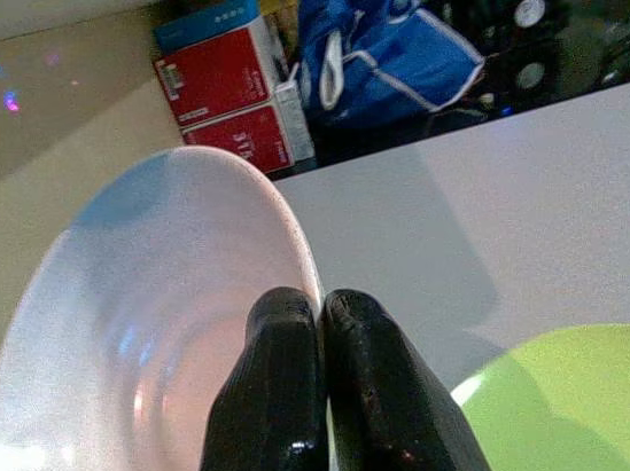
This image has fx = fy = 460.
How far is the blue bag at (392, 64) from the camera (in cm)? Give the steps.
Physical size ≈ 27.6 cm
Endpoints: (301, 64), (482, 64)
Apparent size = 482 − 301 = 181 px
Distance from the camera = focal length × physical size / apparent size = 460 × 27.6 / 181 = 70.1 cm
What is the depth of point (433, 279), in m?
0.373
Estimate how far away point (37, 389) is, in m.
0.187
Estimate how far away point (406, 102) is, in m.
0.700
